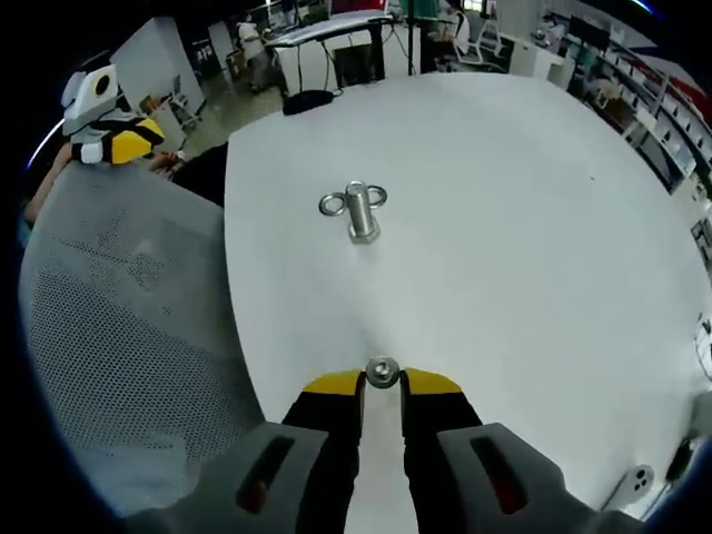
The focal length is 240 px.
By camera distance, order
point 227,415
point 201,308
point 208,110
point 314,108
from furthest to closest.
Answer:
point 208,110
point 314,108
point 201,308
point 227,415

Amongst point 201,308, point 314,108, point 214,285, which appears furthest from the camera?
point 314,108

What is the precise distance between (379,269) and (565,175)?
0.357 metres

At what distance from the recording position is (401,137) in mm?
323

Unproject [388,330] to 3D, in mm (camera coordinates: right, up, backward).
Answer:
(13, -55, -199)

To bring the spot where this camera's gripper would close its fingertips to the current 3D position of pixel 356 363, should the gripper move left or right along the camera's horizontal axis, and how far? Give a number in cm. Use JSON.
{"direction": "left", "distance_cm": 2.6}

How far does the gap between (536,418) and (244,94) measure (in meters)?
4.825

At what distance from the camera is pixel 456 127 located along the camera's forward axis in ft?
1.091

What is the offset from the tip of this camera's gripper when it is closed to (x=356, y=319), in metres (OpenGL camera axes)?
(-0.026, 0.009, -0.079)

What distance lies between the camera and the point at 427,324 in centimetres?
19.9

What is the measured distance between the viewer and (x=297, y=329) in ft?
0.675

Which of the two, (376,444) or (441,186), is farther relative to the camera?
(441,186)

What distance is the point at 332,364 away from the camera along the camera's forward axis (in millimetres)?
190

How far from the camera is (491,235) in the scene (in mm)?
233

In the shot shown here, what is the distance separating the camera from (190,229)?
0.793 feet

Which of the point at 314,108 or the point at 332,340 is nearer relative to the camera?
the point at 332,340

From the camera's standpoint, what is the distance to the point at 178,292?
0.664 feet

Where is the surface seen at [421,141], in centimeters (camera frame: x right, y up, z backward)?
(7.2, 18.8, -31.4)

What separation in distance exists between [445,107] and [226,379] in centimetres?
55.2

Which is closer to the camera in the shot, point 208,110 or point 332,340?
point 332,340

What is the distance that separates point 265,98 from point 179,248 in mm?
3568

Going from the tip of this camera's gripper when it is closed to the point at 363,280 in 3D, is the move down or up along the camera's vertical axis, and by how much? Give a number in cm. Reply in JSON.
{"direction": "up", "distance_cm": 4.2}

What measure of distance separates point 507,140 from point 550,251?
22.2cm

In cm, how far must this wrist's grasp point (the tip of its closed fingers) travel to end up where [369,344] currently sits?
7.0

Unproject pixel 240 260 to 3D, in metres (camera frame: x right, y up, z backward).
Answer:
(-0.156, 0.007, -0.247)

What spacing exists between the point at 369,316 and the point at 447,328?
70 mm

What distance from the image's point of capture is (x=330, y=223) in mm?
257
